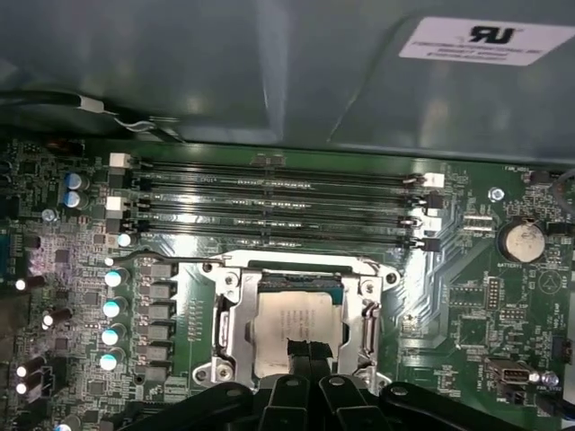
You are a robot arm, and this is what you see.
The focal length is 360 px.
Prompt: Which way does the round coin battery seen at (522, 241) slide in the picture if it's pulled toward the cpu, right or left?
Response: left

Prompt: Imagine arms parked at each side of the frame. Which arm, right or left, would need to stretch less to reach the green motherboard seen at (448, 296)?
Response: right

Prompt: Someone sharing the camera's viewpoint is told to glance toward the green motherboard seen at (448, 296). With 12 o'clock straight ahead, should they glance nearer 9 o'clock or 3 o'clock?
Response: 3 o'clock

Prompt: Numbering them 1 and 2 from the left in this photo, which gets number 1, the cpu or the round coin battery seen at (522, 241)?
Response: the cpu

